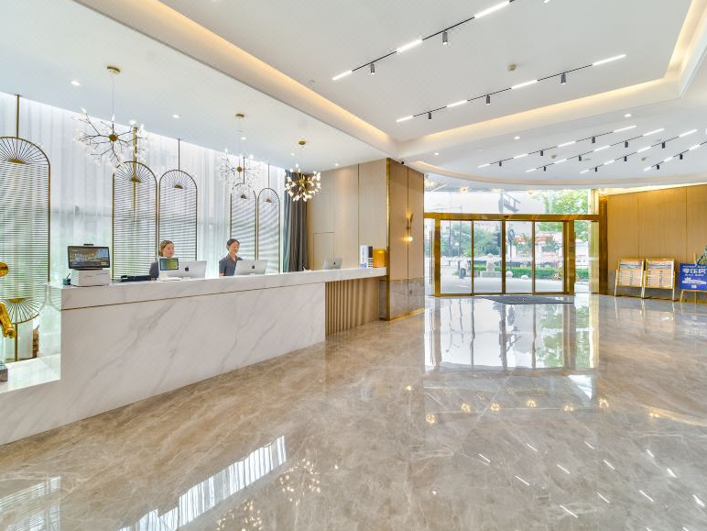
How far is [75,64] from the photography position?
3814mm

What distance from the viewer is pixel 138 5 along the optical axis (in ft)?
10.7

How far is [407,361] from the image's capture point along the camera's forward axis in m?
5.00

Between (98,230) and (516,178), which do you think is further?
(516,178)

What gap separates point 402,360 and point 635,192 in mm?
12557

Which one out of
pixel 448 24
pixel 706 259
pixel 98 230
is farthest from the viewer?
pixel 706 259

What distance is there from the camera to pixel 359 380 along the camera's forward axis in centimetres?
427

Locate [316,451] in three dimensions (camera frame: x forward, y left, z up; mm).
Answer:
(2721, 302, -1443)

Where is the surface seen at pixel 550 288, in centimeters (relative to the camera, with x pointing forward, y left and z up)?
(1369, -749, -85)

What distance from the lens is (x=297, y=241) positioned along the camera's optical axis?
895cm

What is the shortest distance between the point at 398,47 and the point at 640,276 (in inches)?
498

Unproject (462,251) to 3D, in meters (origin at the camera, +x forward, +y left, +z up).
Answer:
(13.11, -3.99, 0.54)

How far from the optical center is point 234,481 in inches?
92.1

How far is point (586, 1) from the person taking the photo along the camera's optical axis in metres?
3.51

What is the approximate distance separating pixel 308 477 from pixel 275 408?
1.15 m

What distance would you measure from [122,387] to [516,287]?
1322 cm

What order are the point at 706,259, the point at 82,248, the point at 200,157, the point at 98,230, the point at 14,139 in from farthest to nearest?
the point at 706,259
the point at 200,157
the point at 98,230
the point at 14,139
the point at 82,248

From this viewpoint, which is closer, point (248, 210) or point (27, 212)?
point (27, 212)

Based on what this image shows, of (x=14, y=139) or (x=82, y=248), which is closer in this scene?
(x=82, y=248)

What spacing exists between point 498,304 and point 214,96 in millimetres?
9452

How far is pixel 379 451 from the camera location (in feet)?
8.98

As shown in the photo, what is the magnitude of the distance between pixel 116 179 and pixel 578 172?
1211 cm

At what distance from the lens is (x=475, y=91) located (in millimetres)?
5324
